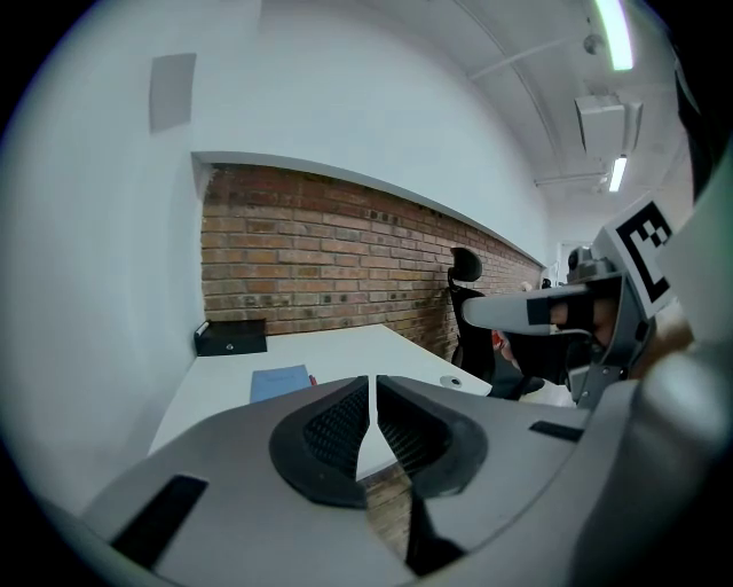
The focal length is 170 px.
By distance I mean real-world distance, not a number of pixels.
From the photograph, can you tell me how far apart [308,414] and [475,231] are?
1639 millimetres

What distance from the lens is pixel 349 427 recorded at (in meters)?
0.082

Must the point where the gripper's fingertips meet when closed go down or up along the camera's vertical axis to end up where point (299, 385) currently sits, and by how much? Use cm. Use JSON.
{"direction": "down", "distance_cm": 18.1}

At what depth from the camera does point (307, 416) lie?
6.0 centimetres

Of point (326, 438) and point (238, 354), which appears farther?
point (238, 354)

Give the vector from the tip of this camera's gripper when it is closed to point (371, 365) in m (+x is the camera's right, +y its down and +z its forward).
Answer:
(-0.003, 0.186, 0.421)

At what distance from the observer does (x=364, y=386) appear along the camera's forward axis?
97mm

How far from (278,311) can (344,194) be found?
0.586 meters

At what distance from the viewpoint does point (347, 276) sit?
0.794 m

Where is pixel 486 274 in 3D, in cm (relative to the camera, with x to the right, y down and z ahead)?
(110.5, -15.5, 147.1)

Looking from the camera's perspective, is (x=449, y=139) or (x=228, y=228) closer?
(x=228, y=228)

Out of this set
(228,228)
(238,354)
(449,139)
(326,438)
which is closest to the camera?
(326,438)

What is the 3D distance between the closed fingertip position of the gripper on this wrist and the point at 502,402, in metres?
0.073

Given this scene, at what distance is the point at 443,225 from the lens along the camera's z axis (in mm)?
1079

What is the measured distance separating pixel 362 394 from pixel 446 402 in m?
0.050

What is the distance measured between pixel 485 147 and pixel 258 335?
196.7 cm

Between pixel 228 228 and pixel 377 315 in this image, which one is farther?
pixel 377 315

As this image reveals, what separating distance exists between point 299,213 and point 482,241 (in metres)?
1.498

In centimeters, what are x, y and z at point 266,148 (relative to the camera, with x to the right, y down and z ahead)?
(-33.7, -46.3, 41.7)

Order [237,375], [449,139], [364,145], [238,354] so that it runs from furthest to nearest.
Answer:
1. [449,139]
2. [364,145]
3. [238,354]
4. [237,375]

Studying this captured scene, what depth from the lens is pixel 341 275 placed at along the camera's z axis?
78.0cm

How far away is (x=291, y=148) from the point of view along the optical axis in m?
0.456

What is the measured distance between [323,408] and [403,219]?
97.1 cm

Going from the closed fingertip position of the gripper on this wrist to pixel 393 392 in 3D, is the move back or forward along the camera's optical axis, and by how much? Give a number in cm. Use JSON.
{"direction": "back", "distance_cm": 2.4}

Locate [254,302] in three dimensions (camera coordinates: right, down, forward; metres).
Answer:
(-0.455, 0.044, 0.609)

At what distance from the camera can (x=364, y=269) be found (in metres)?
0.833

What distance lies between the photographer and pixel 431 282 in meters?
1.082
